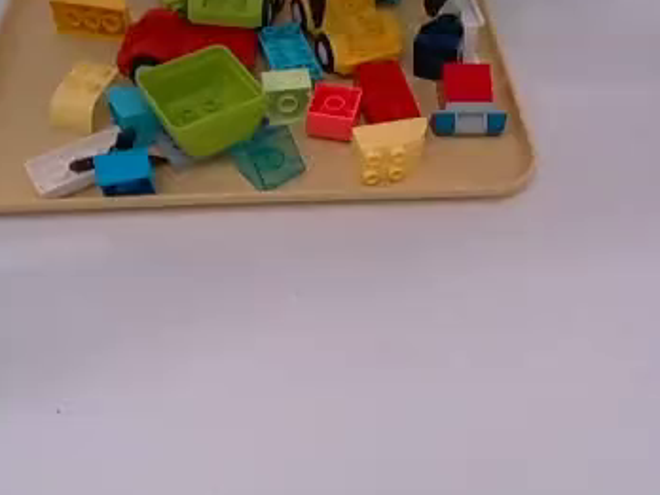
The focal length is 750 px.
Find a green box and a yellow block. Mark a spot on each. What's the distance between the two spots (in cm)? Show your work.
Green box: pixel (203, 93), depth ≈ 49.4 cm
Yellow block: pixel (387, 148), depth ≈ 45.6 cm
Gap in the image plane ≈ 12.5 cm
Depth gap = 49.4 - 45.6 = 3.8 cm
Straight-line distance = √(gap in the image plane² + depth gap²) = √(12.5² + 3.8²) = 13.1 cm
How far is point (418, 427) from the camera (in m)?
0.369
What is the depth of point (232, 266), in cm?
43.5
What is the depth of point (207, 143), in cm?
45.8
